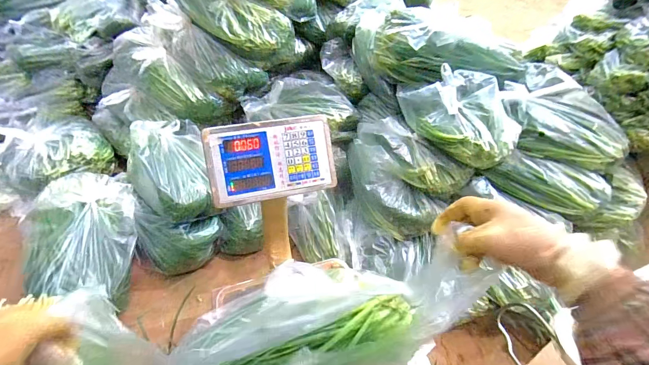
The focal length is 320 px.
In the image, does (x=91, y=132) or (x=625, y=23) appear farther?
(x=91, y=132)

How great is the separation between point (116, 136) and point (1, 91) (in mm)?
537

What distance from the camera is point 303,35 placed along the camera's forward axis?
1.335 meters

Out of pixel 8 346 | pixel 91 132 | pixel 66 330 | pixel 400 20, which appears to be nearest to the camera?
pixel 8 346

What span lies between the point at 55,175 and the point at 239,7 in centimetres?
82.4

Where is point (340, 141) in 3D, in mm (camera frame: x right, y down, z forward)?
(50, -130, 1024)

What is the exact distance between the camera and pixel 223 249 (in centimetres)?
99.2

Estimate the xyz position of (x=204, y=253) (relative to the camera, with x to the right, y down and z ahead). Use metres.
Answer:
(-0.346, 0.205, 0.933)

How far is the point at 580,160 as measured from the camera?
84.4cm

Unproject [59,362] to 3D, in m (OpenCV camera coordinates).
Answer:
(-0.229, 0.156, 0.280)

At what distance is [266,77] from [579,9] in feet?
3.880

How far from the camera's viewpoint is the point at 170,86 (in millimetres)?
1157

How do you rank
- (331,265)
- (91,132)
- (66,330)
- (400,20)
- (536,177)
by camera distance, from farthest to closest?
(91,132)
(400,20)
(536,177)
(331,265)
(66,330)

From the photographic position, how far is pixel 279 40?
1184mm

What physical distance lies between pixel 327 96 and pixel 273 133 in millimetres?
545

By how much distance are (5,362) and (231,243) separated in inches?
29.71

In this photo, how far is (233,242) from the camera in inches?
38.78

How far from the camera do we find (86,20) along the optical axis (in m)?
1.354

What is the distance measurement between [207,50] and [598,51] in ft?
4.123

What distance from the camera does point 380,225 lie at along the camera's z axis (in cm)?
87.8

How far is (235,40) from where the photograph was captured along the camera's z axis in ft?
3.753

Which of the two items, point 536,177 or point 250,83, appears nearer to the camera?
point 536,177

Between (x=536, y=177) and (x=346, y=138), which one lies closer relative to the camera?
(x=536, y=177)
